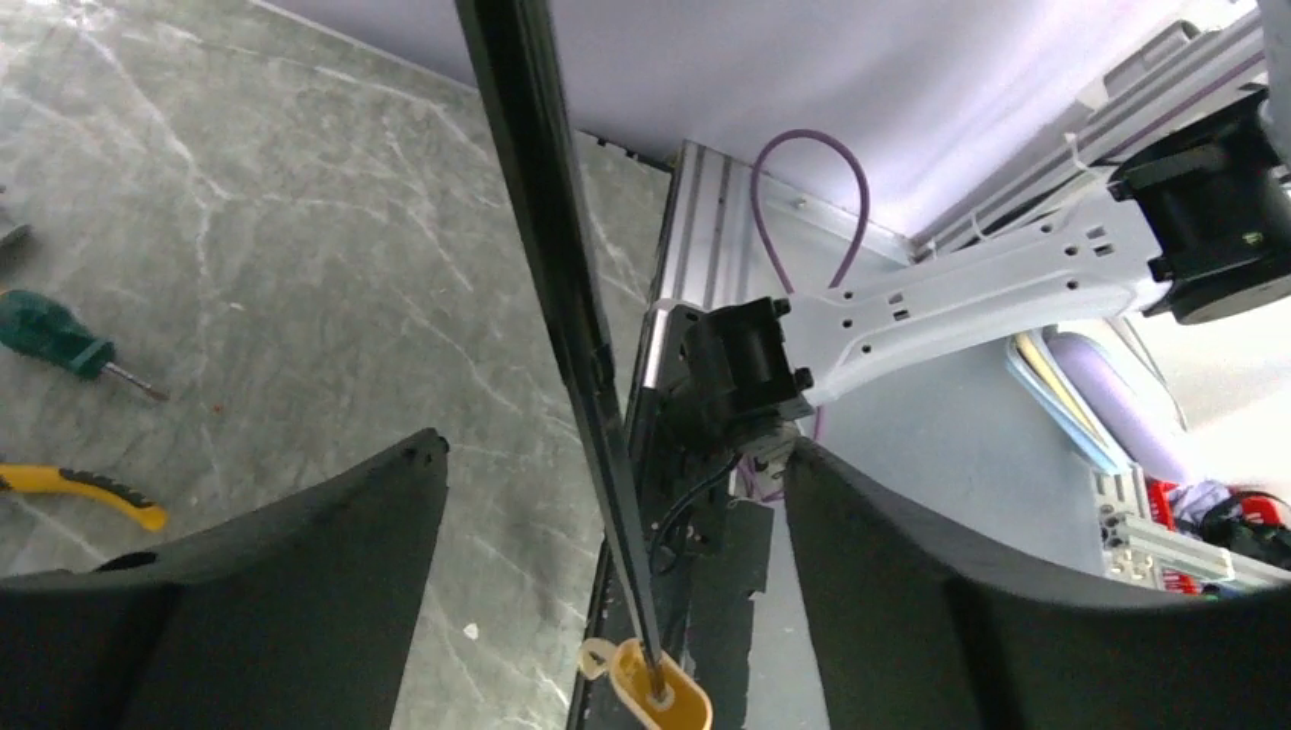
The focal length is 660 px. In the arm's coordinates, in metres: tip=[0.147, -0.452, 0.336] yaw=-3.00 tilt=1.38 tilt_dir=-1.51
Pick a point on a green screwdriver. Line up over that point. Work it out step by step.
Green screwdriver: at (63, 342)
Where the gripper would land: (450, 610)
Offset right in the image: about -0.238 m
Offset up in the image: about 0.128 m
Image right, in the arm's axes = (cos(yaw), sin(yaw)) = (cos(-3.00), sin(-3.00)) = (-0.990, -0.141)
Image up, in the arm's axes = (-sin(yaw), cos(yaw)) = (0.141, -0.990)
Move = offset right * image right + offset up * image up = -0.238 * (-0.990, -0.141) + 0.128 * (0.141, -0.990) = (0.254, -0.093) m
Target = tip + move = (0.147, -0.452) + (0.254, -0.093) = (0.401, -0.545) m
Length of the move = sqrt(0.254^2 + (-0.093)^2) = 0.270 m
Lined up before moving (within 0.02 m)? 0.270 >= 0.02, so no
